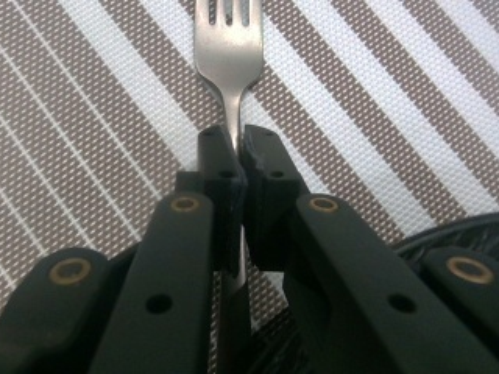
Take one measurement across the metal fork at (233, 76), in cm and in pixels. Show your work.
True size ≈ 1.8 cm
Opposite edges: (201, 76), (259, 76)
Size in the image = 259 - 201 = 58 px
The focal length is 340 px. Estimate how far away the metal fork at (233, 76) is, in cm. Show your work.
Distance = focal length · true size / size in the image = 340 · 1.8 / 58 = 10.6 cm
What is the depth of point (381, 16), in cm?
12.2
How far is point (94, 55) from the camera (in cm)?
11.3
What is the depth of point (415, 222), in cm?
11.2
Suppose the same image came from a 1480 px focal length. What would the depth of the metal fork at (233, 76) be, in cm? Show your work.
Distance = focal length · true size / size in the image = 1480 · 1.8 / 58 = 45.9 cm
